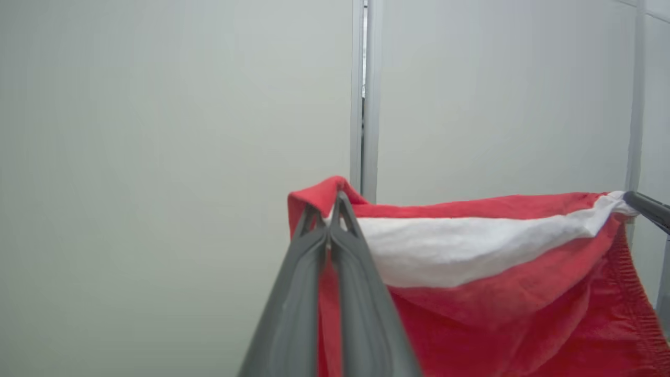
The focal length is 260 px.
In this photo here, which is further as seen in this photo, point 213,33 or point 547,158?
point 547,158

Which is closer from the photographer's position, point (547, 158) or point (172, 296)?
point (172, 296)

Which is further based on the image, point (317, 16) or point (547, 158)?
point (547, 158)

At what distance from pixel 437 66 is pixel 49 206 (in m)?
0.91

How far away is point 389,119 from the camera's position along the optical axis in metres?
0.65

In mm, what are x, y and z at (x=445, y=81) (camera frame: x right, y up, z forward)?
(284, 258, 651)

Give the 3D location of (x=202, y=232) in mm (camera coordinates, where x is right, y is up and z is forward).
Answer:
(-293, -112, 564)

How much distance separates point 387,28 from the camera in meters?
0.61

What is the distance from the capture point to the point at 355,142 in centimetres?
64.3

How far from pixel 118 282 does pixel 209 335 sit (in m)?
0.23

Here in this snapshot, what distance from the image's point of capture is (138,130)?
515mm

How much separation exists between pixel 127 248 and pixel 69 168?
0.635 feet

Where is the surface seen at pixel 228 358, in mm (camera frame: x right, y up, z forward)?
(-252, -422, 594)

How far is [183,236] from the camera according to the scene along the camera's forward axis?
55.3 centimetres

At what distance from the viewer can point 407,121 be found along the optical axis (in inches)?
25.74

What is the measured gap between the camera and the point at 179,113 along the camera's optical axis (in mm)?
534

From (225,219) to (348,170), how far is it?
30.9 cm

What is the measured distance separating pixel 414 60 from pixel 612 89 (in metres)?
0.66

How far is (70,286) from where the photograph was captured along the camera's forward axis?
49.6 cm

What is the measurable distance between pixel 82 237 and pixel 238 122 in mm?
393

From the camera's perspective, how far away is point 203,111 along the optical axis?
1.793 ft
